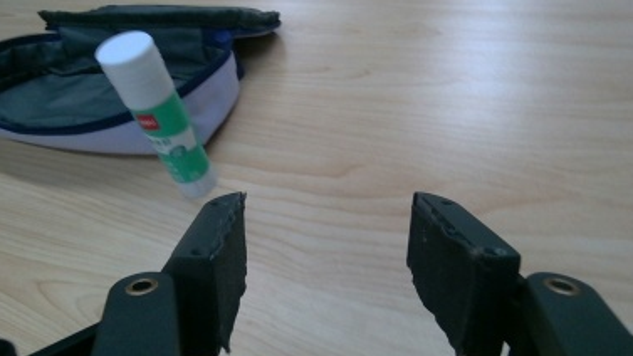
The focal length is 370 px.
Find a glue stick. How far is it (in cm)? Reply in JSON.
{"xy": [156, 111], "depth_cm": 17.5}
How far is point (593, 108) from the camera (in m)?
0.223
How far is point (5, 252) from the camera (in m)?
0.222
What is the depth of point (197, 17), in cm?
26.6
